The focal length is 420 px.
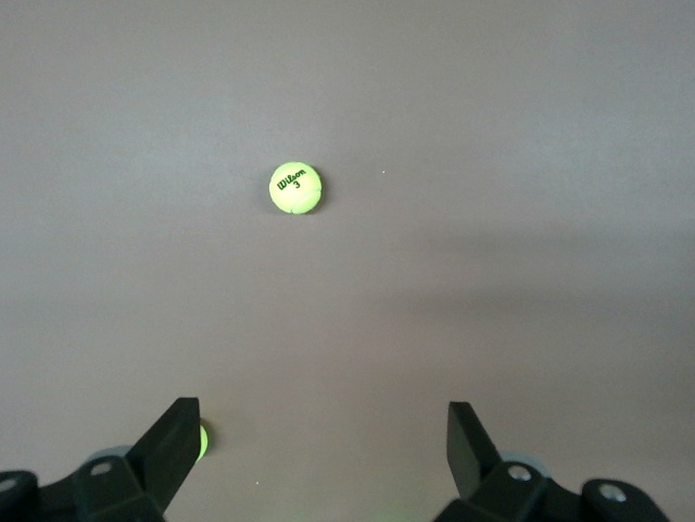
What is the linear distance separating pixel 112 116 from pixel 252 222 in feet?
0.796

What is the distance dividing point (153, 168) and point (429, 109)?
39.7 cm

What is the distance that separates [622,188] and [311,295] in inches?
18.55

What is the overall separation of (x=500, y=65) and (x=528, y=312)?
35.1cm

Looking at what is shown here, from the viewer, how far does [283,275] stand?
62.0 centimetres

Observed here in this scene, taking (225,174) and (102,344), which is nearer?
(225,174)

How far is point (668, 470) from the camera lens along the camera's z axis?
0.666 m

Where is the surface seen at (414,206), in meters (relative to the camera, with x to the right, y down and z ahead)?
(0.090, -0.085, 0.600)

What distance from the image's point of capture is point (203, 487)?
0.684 metres

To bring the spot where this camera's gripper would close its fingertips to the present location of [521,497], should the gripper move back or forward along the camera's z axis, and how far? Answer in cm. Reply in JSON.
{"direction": "back", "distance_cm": 6.7}

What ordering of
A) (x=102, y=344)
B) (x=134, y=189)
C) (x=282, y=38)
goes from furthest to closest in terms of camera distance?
(x=102, y=344), (x=134, y=189), (x=282, y=38)

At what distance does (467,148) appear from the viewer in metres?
0.585

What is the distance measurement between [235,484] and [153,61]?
0.651 m

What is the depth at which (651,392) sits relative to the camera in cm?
64.3

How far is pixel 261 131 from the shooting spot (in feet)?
1.921

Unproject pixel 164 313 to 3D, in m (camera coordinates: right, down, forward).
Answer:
(-0.281, 0.072, 0.633)

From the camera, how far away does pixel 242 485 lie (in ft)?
2.239

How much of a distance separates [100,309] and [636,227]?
2.629 ft

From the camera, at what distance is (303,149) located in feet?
1.932

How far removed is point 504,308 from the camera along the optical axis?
624 mm

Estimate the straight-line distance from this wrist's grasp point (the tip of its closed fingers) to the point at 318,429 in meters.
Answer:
0.536

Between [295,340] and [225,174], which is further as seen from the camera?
[295,340]

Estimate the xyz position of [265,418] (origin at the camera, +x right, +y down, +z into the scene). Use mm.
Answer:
(-134, 239, 660)

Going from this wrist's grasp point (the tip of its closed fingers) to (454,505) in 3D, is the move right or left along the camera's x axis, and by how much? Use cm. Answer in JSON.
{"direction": "right", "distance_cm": 3.2}

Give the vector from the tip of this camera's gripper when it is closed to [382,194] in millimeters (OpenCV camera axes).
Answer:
(56, -164, 434)

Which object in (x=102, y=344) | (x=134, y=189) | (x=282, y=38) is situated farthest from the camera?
(x=102, y=344)

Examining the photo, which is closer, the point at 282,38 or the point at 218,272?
the point at 282,38
